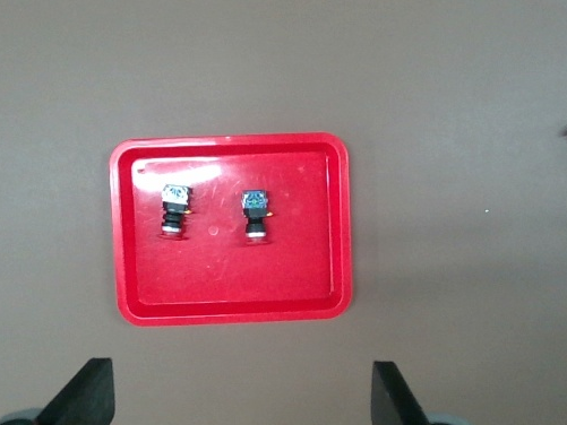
> What's the range from the camera to the red tray? I need it in millimetres. No need to be exact. Reply in plain English.
The red tray sits 652 mm from the camera.
> is the red tray thinner than 190 mm across
Answer yes or no.
no
